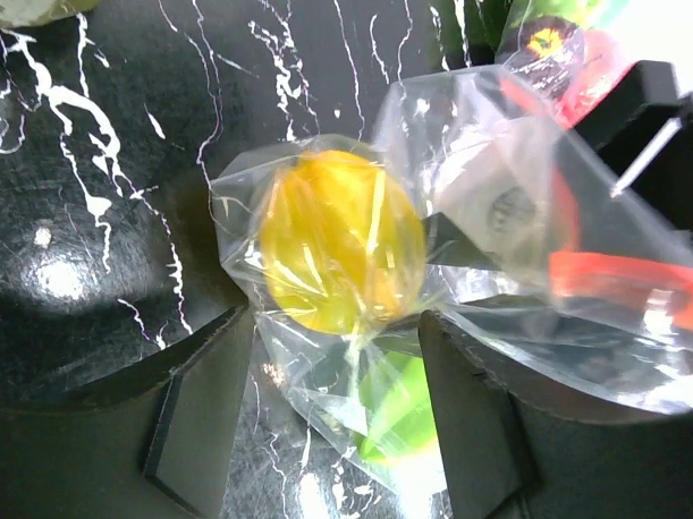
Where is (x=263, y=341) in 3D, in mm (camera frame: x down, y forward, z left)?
(39, 207, 39)

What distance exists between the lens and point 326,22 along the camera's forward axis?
238mm

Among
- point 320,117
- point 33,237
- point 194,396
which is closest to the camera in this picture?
point 194,396

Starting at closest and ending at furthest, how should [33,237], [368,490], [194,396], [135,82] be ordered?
1. [194,396]
2. [33,237]
3. [135,82]
4. [368,490]

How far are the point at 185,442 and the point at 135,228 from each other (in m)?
0.104

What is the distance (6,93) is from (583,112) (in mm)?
412

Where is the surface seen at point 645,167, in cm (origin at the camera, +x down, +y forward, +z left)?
(-3.0, 14.2, -9.6)

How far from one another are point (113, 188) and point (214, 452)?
0.105m

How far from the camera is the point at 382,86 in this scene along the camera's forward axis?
27.1 cm

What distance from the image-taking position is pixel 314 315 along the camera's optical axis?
0.170 m

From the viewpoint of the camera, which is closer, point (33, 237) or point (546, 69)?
point (33, 237)

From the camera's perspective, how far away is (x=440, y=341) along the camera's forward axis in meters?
0.122

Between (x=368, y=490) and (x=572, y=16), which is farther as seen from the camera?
(x=572, y=16)

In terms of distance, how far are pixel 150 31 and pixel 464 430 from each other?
18.0cm

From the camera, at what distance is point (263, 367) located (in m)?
0.208

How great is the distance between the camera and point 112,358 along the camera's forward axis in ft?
0.528

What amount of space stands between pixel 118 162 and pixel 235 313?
0.253ft

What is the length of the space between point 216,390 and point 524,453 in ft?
0.245

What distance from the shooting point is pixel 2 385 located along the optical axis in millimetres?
138

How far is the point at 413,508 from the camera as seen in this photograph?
0.946 ft

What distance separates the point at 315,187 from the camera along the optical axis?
0.515 ft

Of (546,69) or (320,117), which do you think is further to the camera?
(546,69)

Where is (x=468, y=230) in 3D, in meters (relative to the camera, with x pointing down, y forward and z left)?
(-0.011, 0.175, -0.048)
